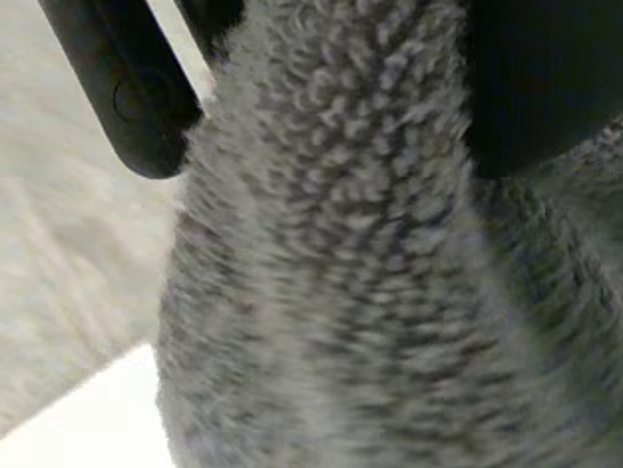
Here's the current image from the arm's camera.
Estimate how far from the lens point [116, 289] is. -> 691 mm
Depth of point [100, 399] from the viewer? -> 673 mm
how far away is point [100, 399] from point [18, 206] -> 171 mm
